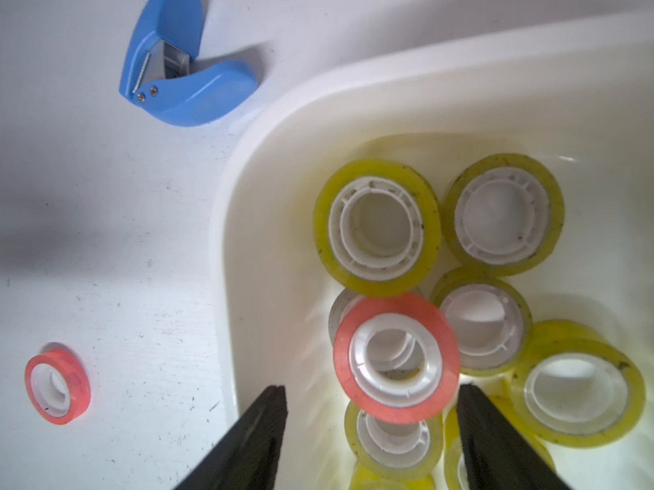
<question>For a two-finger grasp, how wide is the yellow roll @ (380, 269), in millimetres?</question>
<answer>47 mm</answer>
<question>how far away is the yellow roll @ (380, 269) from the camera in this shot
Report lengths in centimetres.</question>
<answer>10.8 cm</answer>
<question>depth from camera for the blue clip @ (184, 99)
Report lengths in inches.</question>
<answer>5.1 in</answer>
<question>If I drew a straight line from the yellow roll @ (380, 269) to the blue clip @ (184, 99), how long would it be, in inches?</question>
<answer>4.6 in</answer>
